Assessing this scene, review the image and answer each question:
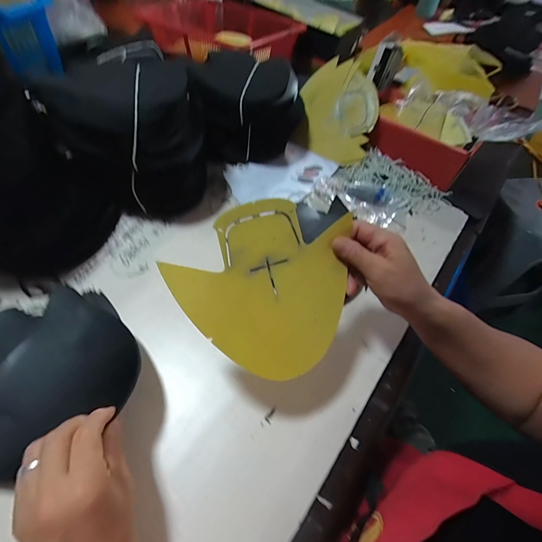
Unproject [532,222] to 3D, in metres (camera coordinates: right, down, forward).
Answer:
(0.819, -0.151, 0.956)

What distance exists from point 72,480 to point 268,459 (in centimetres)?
19.8

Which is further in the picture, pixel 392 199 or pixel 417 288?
pixel 392 199

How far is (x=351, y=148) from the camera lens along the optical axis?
1.997 feet

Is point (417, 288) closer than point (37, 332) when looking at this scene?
Yes

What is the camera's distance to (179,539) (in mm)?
294

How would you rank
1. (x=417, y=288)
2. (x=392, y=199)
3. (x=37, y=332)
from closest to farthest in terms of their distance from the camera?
1. (x=417, y=288)
2. (x=37, y=332)
3. (x=392, y=199)

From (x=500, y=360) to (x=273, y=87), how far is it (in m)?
0.544

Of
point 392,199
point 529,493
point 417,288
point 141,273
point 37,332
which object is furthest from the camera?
point 392,199

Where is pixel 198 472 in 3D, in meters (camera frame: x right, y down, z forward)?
(-0.081, 0.223, 0.329)

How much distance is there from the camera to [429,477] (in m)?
0.238

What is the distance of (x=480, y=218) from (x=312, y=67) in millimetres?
620

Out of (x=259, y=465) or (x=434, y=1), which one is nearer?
(x=259, y=465)

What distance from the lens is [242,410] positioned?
1.198ft

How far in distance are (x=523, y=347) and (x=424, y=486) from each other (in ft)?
0.720

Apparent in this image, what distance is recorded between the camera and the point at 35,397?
345mm

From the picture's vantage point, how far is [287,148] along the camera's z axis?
65.6 centimetres

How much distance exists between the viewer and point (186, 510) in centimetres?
30.8

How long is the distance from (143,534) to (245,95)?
61.7 centimetres

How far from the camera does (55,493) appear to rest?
0.216 metres

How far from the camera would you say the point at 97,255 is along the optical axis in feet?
1.587

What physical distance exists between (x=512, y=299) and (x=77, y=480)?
4.625 ft

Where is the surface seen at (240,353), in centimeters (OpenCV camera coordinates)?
(-3.0, 8.1, 29.7)
